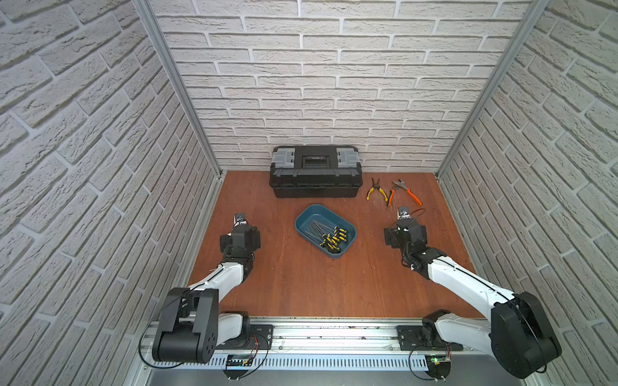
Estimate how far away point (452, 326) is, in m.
0.591
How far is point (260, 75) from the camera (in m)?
0.879
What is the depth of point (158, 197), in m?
0.804
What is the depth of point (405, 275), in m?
0.892
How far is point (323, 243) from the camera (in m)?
0.946
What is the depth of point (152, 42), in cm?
77.0
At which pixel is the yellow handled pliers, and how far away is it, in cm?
(377, 186), 118.0 cm
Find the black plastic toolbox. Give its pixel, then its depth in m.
(296, 171), 0.994 m
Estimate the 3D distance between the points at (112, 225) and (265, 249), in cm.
49.6
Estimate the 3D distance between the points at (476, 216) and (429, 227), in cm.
19.4
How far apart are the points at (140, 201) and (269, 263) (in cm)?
48.0
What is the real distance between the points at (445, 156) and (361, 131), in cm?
46.5
